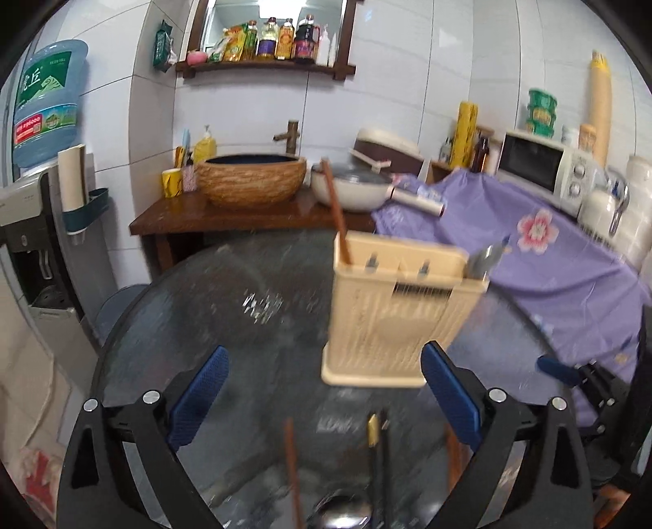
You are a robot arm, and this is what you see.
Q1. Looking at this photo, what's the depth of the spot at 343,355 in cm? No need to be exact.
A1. 25 centimeters

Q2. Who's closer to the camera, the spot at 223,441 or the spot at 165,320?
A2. the spot at 223,441

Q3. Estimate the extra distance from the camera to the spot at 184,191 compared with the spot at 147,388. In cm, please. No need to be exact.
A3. 66 centimeters

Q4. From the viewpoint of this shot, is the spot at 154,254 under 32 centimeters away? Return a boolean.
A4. false

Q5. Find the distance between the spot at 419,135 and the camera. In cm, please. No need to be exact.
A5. 109 centimeters

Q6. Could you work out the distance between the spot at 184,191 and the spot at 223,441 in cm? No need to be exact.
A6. 98 centimeters

